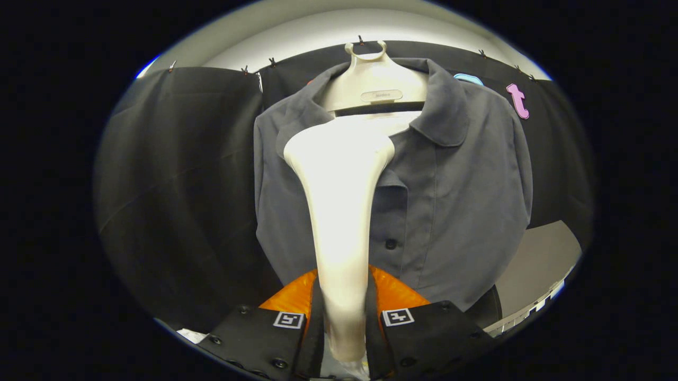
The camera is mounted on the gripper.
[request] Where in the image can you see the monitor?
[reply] The camera can't see the monitor from here.
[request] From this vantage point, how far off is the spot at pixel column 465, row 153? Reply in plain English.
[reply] Relative to the camera, the spot at pixel column 465, row 153 sits at a depth of 159 mm.
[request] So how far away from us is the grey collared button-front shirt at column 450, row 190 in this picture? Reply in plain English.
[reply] The camera is separated from the grey collared button-front shirt at column 450, row 190 by 179 mm.
